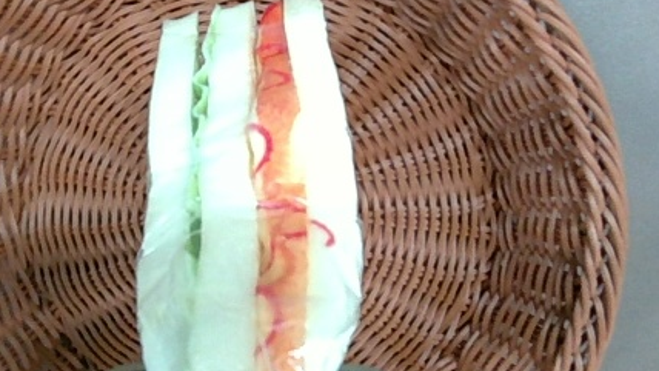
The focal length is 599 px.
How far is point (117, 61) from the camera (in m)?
0.269
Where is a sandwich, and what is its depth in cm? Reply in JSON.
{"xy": [251, 245], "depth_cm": 12.8}
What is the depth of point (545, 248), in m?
0.241
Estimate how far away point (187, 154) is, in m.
0.148
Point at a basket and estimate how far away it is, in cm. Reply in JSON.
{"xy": [479, 122], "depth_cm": 26.2}
